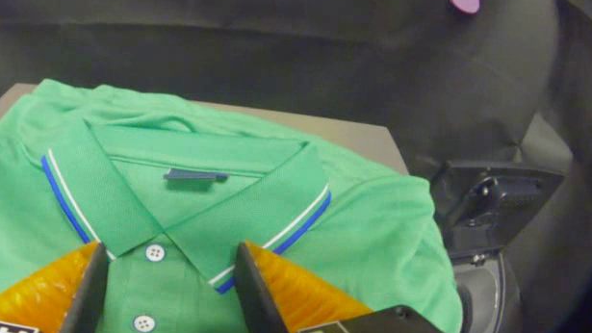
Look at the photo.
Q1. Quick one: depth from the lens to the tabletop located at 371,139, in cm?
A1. 27.0 cm.

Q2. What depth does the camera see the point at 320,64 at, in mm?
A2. 586 mm.

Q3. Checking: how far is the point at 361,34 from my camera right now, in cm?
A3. 54.7 cm.

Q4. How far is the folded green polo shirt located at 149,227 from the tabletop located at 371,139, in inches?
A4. 7.9 in.

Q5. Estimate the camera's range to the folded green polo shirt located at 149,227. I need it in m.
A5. 0.138 m.

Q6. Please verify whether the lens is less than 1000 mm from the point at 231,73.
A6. Yes.

